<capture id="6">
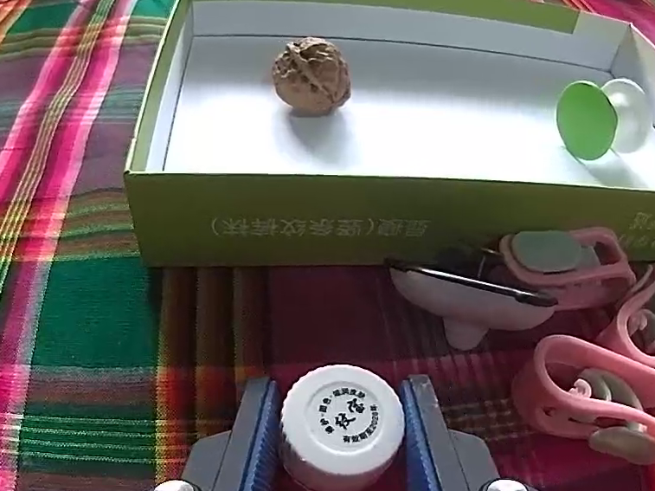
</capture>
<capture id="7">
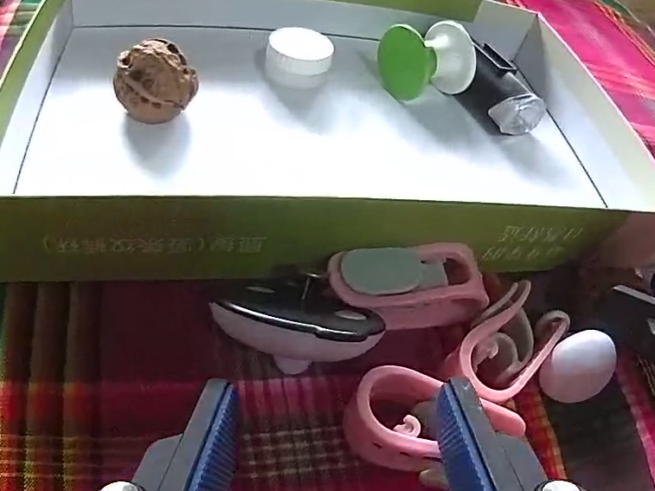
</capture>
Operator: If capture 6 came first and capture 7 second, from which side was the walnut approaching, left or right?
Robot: right
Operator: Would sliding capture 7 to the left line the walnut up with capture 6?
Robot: no
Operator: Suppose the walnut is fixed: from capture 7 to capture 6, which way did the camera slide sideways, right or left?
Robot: left
